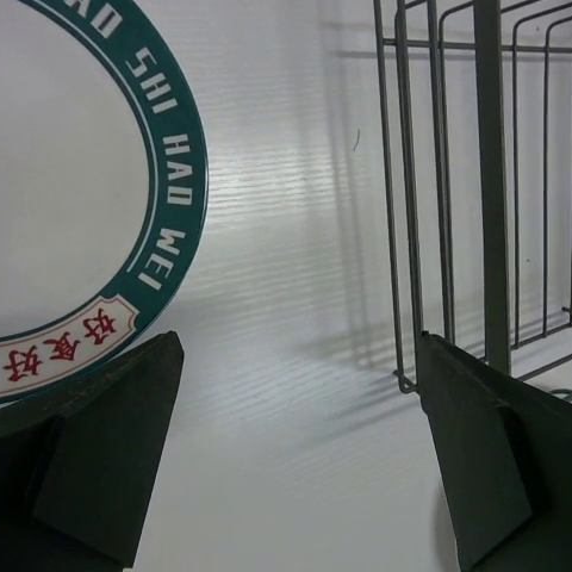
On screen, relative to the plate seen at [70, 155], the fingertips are lower.
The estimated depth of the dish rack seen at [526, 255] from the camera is 13 inches.
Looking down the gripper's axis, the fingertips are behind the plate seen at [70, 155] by 3 inches.
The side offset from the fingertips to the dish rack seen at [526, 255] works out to 6 inches to the right.
